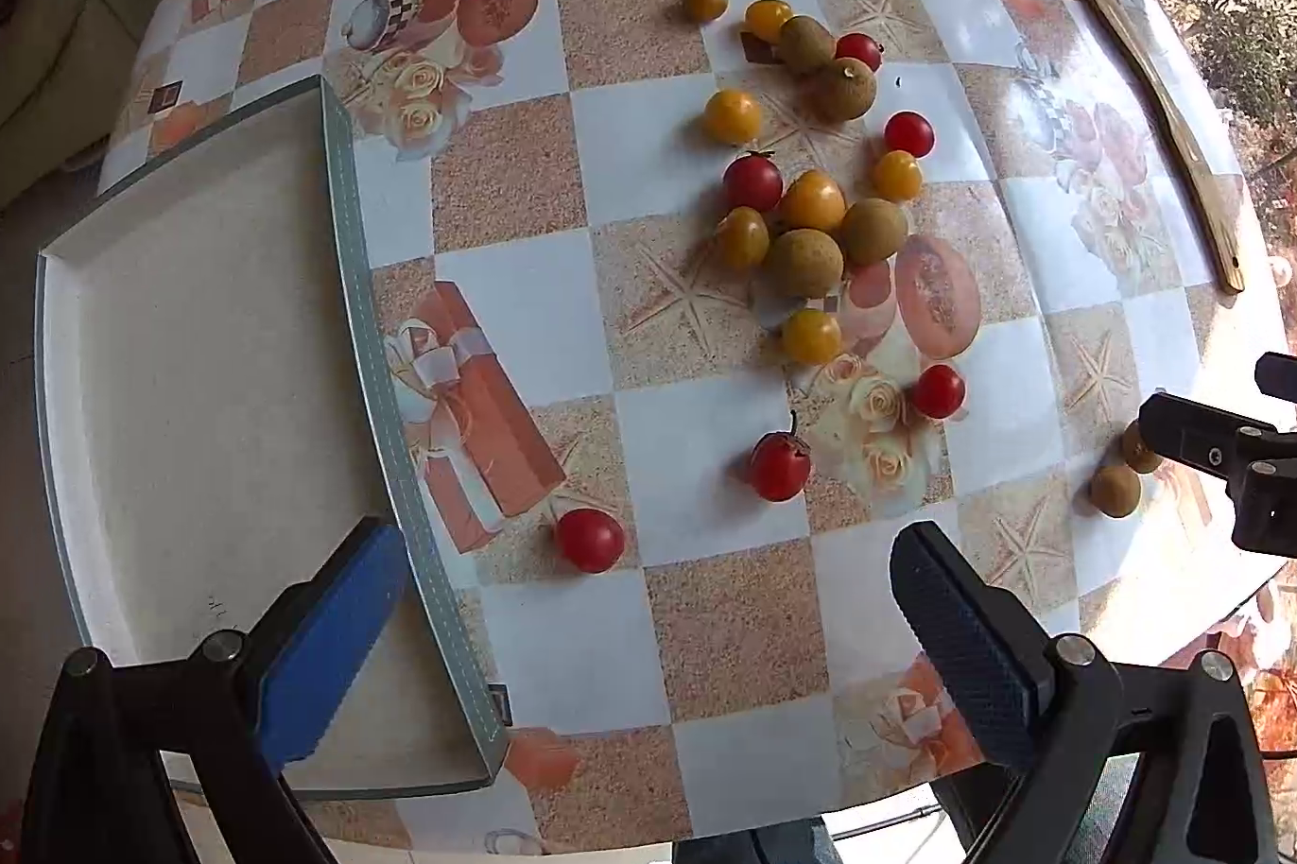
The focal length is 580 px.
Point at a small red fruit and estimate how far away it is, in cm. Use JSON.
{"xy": [752, 181], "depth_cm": 20.9}
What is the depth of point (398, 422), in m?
0.210
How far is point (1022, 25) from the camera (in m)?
0.246
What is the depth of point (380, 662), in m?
0.194
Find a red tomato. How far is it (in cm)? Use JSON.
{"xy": [590, 535], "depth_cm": 19.2}
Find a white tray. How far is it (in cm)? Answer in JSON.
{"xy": [216, 445], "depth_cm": 20.5}
